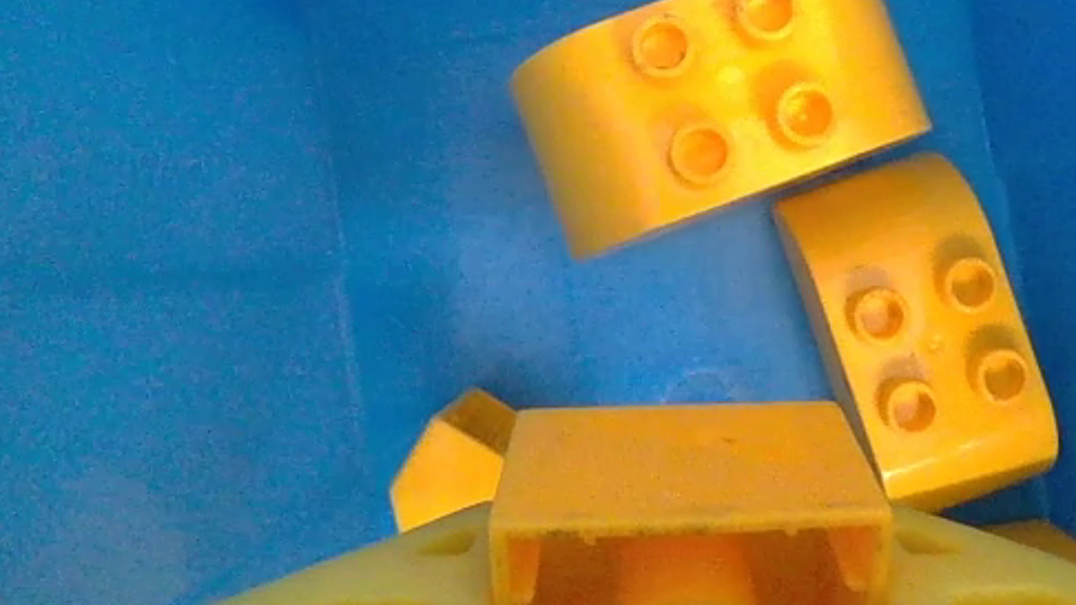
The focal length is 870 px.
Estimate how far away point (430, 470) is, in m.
0.132
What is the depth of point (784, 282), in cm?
16.5
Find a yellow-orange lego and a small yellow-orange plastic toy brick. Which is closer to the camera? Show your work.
Yellow-orange lego: at (691, 555), depth ≈ 7.5 cm
Small yellow-orange plastic toy brick: at (731, 89), depth ≈ 12.7 cm
Depths: 7.5 < 12.7
Closer to the camera: yellow-orange lego
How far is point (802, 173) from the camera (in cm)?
12.8
